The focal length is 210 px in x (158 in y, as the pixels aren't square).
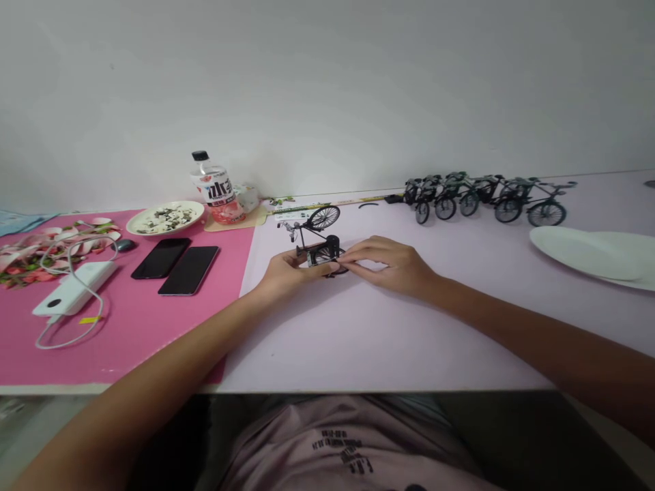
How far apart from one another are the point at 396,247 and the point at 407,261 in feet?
0.096

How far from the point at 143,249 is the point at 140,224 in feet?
0.329

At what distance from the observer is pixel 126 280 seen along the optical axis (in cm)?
38.9

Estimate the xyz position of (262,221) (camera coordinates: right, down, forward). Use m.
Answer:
(-0.178, -0.087, 0.564)

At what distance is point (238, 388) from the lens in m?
0.253

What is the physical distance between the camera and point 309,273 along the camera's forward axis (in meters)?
0.307

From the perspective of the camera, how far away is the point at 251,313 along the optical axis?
10.81 inches

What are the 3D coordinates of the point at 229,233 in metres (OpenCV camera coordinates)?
(-0.255, -0.041, 0.526)

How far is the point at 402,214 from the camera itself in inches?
23.23

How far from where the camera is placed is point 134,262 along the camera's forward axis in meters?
0.431

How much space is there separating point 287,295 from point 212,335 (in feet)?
0.379

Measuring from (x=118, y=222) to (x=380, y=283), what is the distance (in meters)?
0.834

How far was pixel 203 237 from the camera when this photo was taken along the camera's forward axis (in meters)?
0.514

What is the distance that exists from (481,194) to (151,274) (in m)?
0.815

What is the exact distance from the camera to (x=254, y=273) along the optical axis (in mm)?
413

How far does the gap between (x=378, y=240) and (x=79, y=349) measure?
0.518m

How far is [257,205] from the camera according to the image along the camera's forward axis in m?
0.622

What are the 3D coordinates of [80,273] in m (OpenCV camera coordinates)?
(-0.503, 0.076, 0.364)
